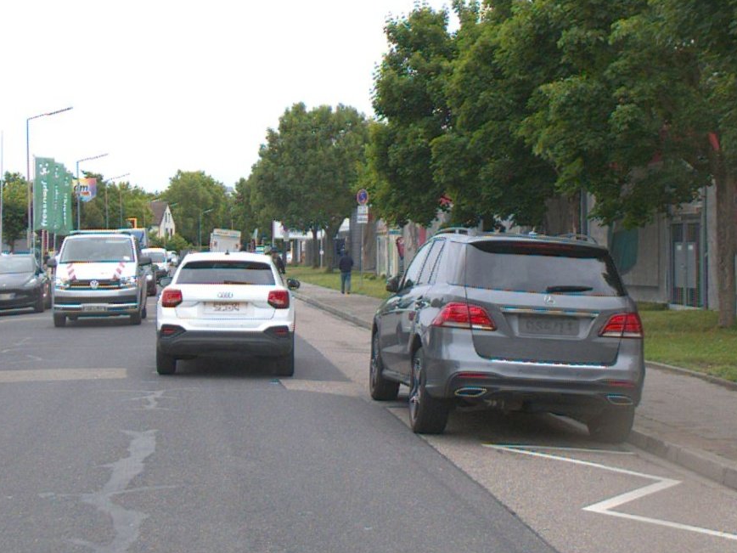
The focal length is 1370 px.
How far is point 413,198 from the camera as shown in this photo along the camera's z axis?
43.3 metres

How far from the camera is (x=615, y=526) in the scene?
27.2 feet

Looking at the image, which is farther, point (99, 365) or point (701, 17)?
point (99, 365)

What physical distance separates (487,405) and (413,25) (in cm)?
3314

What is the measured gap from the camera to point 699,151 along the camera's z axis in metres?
24.1

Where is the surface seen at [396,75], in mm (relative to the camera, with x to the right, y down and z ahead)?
(827, -5891, 42110)

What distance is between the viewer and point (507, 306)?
1157cm

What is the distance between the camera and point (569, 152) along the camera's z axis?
78.2 ft

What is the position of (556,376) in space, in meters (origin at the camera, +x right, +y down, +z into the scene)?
(1.56, 0.79, 11.53)

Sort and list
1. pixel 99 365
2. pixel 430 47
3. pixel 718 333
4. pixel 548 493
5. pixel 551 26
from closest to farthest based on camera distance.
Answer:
pixel 548 493 < pixel 99 365 < pixel 718 333 < pixel 551 26 < pixel 430 47

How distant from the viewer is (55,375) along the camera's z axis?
17270 millimetres

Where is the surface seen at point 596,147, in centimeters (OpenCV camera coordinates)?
(387, -210, 2368)

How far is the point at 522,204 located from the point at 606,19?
1113 centimetres

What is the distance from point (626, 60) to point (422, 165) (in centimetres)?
1856

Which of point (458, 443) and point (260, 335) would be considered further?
point (260, 335)

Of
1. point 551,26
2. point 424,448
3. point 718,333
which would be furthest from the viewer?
point 551,26

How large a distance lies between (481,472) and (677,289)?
23922mm

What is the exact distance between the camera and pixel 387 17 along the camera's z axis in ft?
144

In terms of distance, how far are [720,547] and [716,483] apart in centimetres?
259

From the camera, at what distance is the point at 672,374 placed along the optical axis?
1770cm

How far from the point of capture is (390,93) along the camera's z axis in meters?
42.7

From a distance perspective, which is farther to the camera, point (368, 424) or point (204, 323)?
point (204, 323)

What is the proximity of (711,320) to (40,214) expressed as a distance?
187 ft
